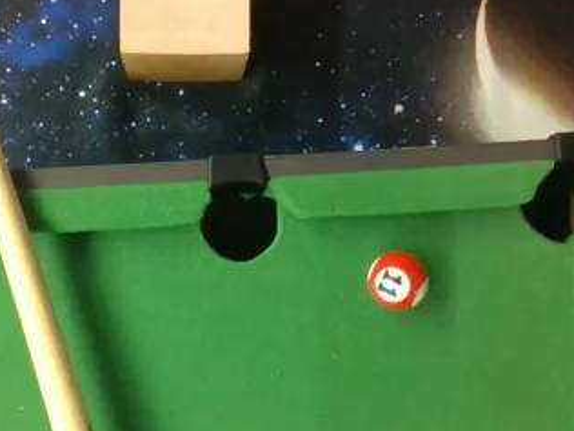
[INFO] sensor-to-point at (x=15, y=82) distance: 0.405m
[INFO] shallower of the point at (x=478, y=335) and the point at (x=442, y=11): the point at (x=478, y=335)
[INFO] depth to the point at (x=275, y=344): 0.364m
